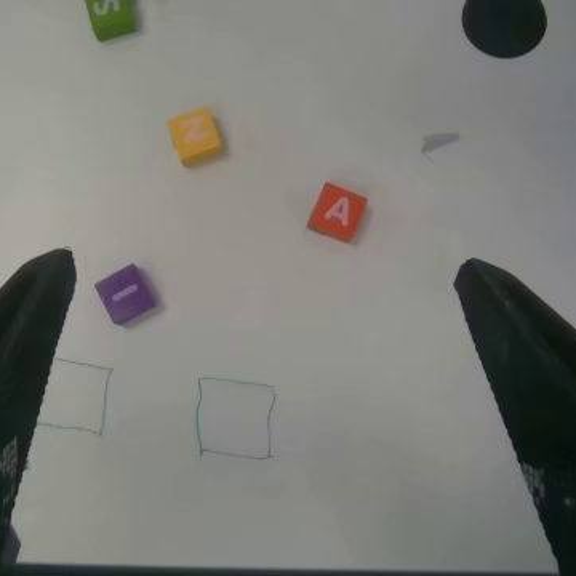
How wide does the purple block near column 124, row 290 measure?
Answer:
My estimate is 3.0 centimeters.
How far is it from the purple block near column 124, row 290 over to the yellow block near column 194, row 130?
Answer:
Just about 11.7 centimeters.
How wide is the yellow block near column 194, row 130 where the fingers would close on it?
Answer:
Probably around 3.0 centimeters.
